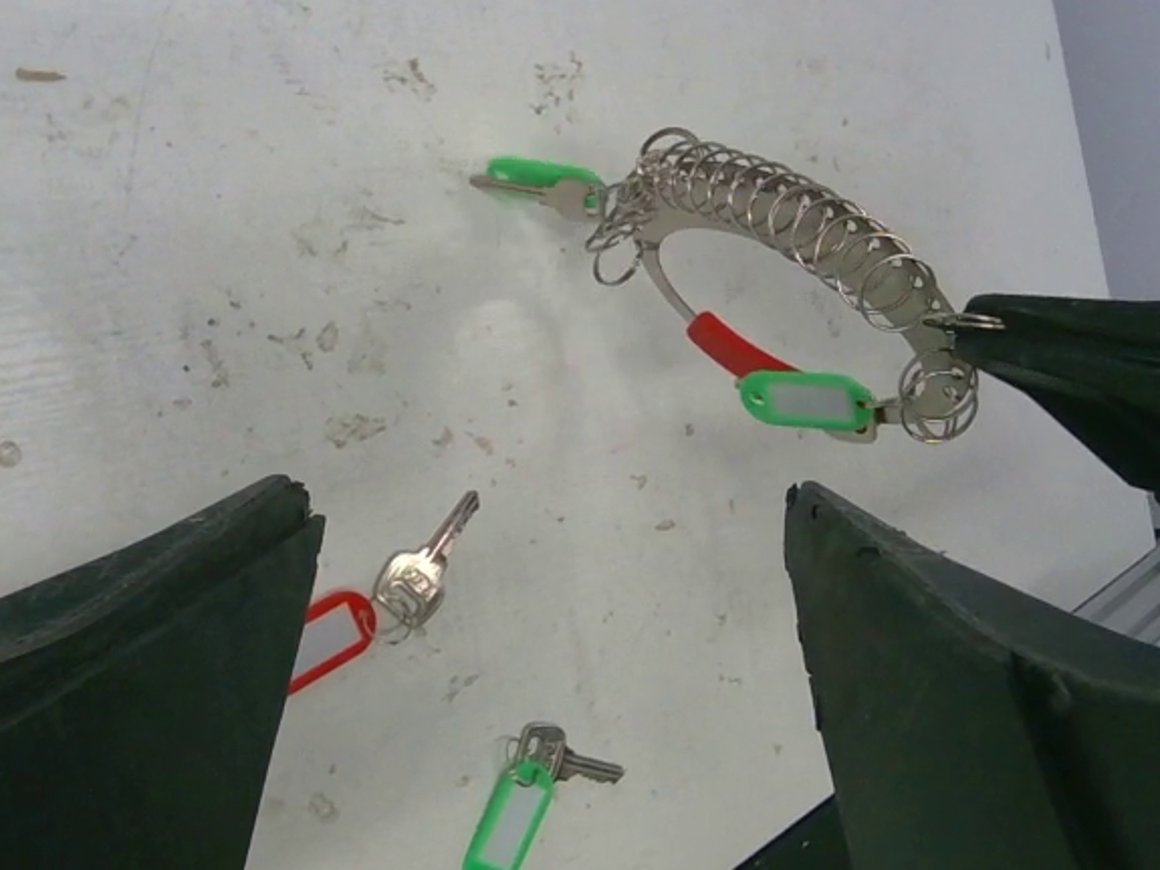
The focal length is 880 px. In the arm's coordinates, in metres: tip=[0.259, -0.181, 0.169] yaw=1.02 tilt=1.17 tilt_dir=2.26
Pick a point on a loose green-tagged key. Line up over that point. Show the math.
Loose green-tagged key: pixel (531, 798)
Going straight down, the gripper lands at: (248, 514)
Gap right in the image ≈ 0.109 m
Gap up in the image ≈ -0.101 m
Image right, in the arm's axes = (cos(yaw), sin(yaw)) = (cos(1.02), sin(1.02)) = (0.523, 0.852)
Image up, in the arm's axes = (-sin(yaw), cos(yaw)) = (-0.852, 0.523)
Move = gap right × image right + gap up × image up = 0.109 × (0.523, 0.852) + (-0.101) × (-0.852, 0.523) = (0.143, 0.040) m
Goal = tip + move = (0.259, -0.181) + (0.143, 0.040) = (0.402, -0.141) m
Distance to move = √(0.143² + 0.040²) = 0.148 m
Lined up before moving (within 0.02 m)? 0.148 ≥ 0.02, so no
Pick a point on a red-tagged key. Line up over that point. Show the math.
Red-tagged key: pixel (380, 606)
Going straight down, the gripper lands at: (248, 514)
Gap right in the image ≈ 0.047 m
Gap up in the image ≈ -0.030 m
Image right, in the arm's axes = (cos(yaw), sin(yaw)) = (cos(1.02), sin(1.02)) = (0.523, 0.852)
Image up, in the arm's axes = (-sin(yaw), cos(yaw)) = (-0.852, 0.523)
Move = gap right × image right + gap up × image up = 0.047 × (0.523, 0.852) + (-0.030) × (-0.852, 0.523) = (0.050, 0.024) m
Goal = tip + move = (0.259, -0.181) + (0.050, 0.024) = (0.309, -0.157) m
Distance to move = √(0.050² + 0.024²) = 0.055 m
Lined up before moving (within 0.02 m)? 0.055 ≥ 0.02, so no
